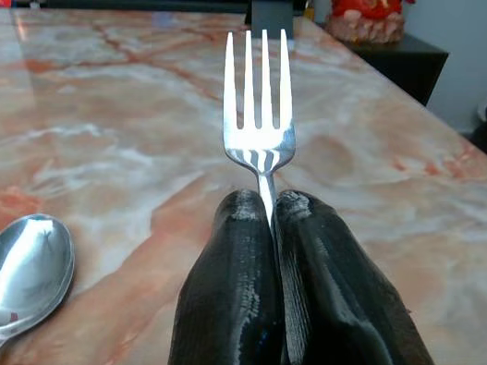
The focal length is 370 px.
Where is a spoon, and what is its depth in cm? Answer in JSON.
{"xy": [24, 274], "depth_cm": 15.5}
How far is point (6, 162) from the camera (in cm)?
26.3
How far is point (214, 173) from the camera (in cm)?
25.9
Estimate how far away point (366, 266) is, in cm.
6.7
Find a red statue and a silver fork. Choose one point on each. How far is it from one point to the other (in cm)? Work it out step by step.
Red statue: at (357, 20), depth ≈ 130.9 cm
Silver fork: at (264, 148), depth ≈ 12.4 cm
Difference across the image ≈ 83.5 cm
Depth difference = 130.9 − 12.4 = 118.5 cm
Straight-line distance = √(difference across the image² + depth difference²) = √(83.5² + 118.5²) = 145.0 cm
